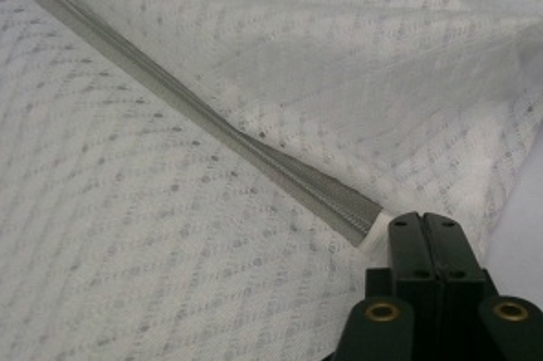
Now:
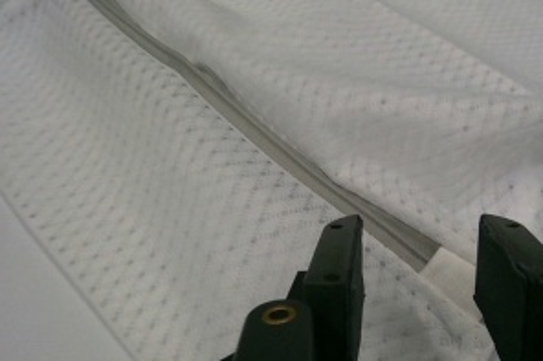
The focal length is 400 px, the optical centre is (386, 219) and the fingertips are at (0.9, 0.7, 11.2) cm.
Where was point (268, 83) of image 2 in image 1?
[135, 10]
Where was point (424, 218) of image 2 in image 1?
[357, 178]
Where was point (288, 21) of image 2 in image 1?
out of view
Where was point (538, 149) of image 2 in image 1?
[496, 82]
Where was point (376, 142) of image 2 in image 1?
[287, 82]
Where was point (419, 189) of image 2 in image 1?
[348, 141]
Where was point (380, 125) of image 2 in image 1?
[289, 60]
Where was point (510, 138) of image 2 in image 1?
[458, 68]
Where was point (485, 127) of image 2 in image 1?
[422, 55]
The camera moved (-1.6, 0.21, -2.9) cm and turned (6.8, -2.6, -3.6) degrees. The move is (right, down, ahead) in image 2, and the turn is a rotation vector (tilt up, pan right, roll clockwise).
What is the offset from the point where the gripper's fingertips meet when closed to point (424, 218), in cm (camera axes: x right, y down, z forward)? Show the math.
Match in image 1: (357, 178)
Lens distortion: small
With the camera's turn undone = (357, 178) rotated by (-6.8, 2.6, 3.6) degrees = (376, 224)
Shift in x = 376 - 424 = -48 px
Pixels from centre = 376 - 386 = -10 px
Depth = (focal length × move right - pixels from centre × move ahead) / shift = (400 × (-1.6) - (-10) × (-2.9)) / (-48) = (-640 - 29) / (-48) = -669 / (-48) = 13.9 cm
Right of the camera = (x - centre x) × depth / focal length = (424 - 386) × 13.9 / 400 = 1.3 cm
Down from the camera = (y - centre y) × depth / focal length = (218 - 219) × 13.9 / 400 = 0.0 cm
Offset = (right, down, depth) - fingertips = (1.3, 0.0, 13.9) - (0.9, 0.7, 11.2) = (0.4, -0.7, 2.7) cm
Would closing now pinch that exact spot? no
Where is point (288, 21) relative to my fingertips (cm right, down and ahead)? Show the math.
Match in image 1: out of view, so can't triangulate
Depth ≈ 21.3 cm
Right of the camera ≈ -5.2 cm
Down from the camera ≈ -10.7 cm
Offset = (right, down, depth) - fingertips = (-5.2, -10.7, 21.3) - (0.9, 0.7, 11.2) = (-6.1, -11.4, 10.1) cm
Would closing now pinch that exact spot? no
